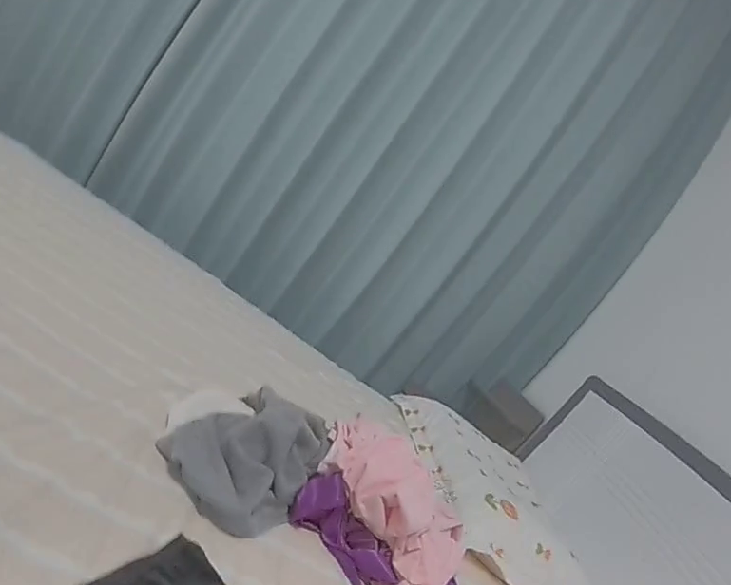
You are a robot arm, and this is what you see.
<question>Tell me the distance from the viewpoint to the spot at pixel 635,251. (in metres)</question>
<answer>1.81 m</answer>
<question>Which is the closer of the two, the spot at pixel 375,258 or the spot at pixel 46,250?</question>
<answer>the spot at pixel 46,250</answer>
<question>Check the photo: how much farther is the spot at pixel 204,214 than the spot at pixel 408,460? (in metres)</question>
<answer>1.01 m</answer>
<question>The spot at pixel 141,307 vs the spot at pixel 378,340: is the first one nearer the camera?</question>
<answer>yep</answer>
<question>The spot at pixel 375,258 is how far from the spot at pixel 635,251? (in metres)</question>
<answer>0.97 m</answer>
